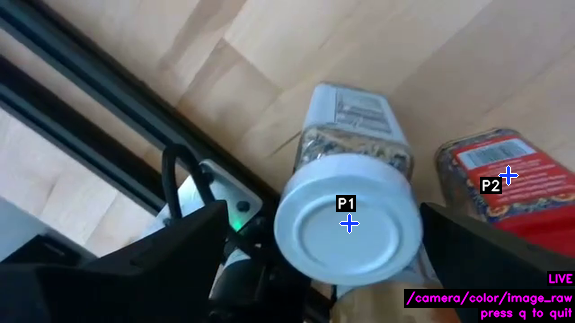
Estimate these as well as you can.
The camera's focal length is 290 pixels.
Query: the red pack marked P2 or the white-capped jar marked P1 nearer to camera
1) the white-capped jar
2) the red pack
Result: 1
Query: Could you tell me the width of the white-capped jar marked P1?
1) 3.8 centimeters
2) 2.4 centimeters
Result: 1
